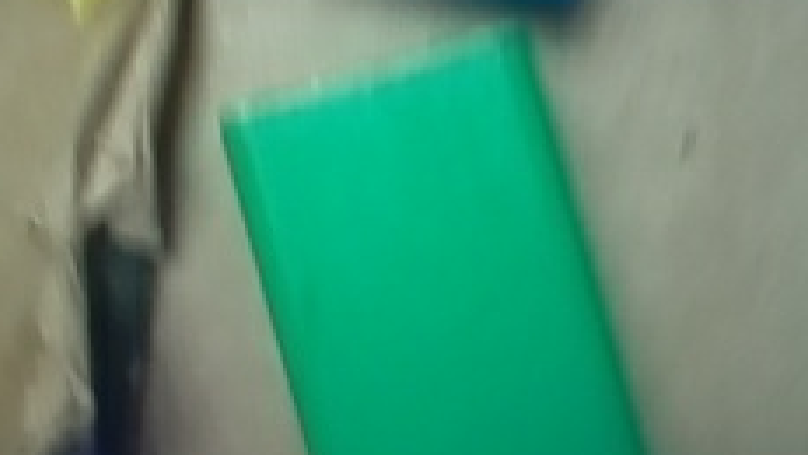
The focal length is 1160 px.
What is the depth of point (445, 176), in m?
0.104
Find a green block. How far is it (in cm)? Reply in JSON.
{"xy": [410, 208], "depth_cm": 10.4}
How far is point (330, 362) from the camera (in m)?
0.106
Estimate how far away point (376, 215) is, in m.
0.105
